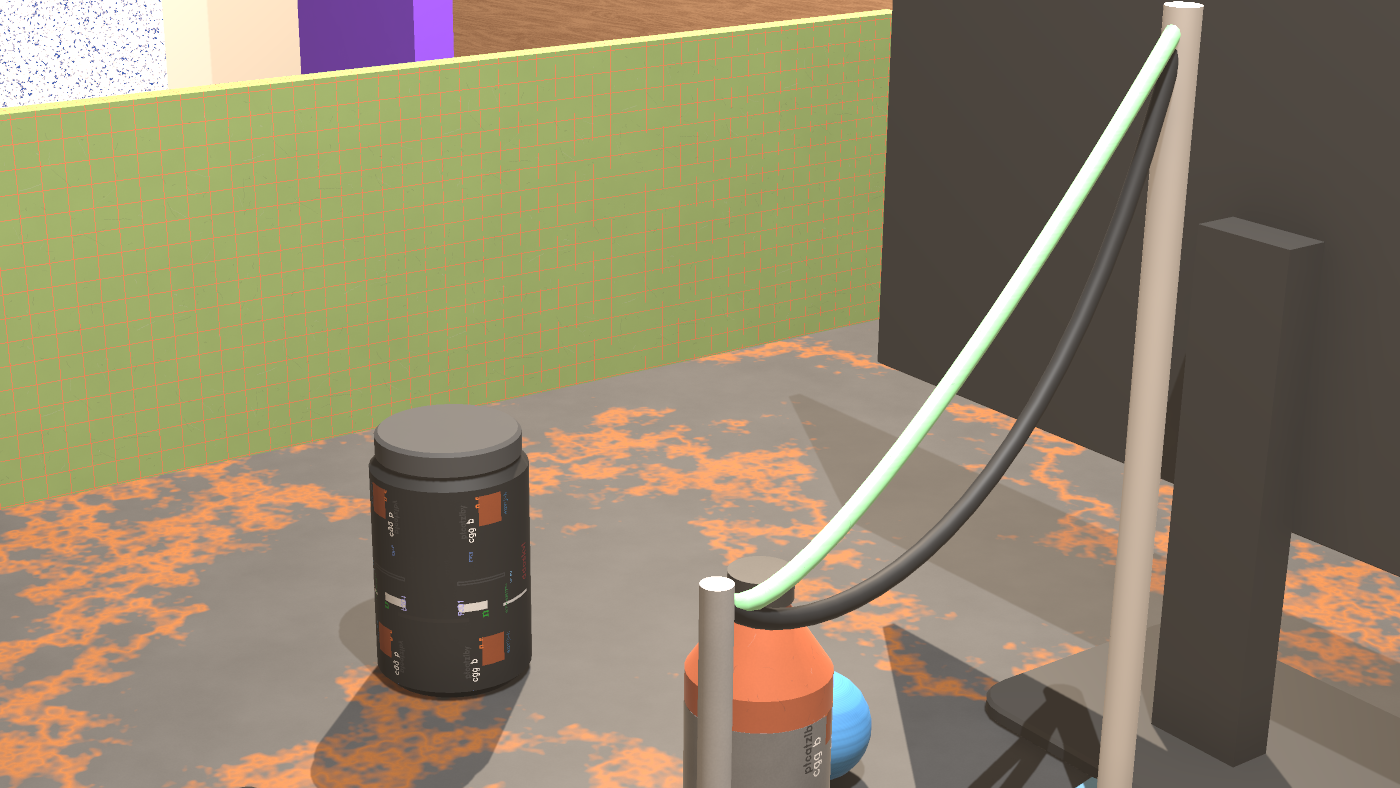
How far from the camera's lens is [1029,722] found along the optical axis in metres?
1.100

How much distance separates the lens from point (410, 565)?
1.111 metres

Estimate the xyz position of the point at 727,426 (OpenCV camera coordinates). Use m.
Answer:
(0.020, 0.024, 1.539)

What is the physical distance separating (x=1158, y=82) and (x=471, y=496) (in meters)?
0.422

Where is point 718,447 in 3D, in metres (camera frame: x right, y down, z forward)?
(0.013, 0.038, 1.498)

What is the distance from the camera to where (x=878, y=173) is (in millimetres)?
1855

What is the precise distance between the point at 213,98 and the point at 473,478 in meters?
0.503

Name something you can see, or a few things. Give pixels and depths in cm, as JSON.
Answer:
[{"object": "bottle", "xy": [770, 698], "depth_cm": 91.1}]

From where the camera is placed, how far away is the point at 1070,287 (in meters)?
1.125

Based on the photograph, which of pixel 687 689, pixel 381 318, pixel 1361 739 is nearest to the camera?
pixel 687 689

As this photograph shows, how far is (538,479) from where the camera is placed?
143.7cm

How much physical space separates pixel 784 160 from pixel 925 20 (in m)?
0.613

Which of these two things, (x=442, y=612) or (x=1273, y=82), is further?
(x=442, y=612)

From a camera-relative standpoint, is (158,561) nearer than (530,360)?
Yes

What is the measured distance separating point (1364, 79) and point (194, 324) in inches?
34.52

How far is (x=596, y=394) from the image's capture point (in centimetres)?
160.1

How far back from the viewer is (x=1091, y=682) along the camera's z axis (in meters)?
1.143

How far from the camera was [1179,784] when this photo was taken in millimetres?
1042
